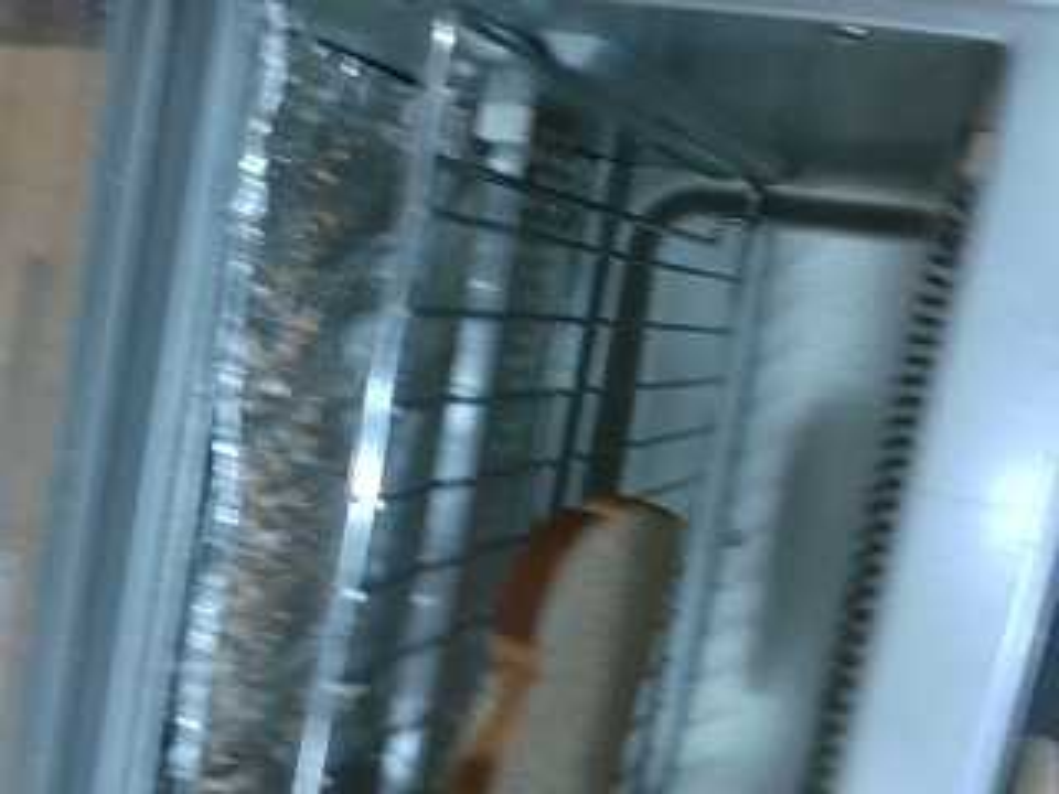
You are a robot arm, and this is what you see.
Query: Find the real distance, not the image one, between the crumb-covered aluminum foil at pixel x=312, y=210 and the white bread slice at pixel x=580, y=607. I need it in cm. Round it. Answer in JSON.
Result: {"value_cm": 12}
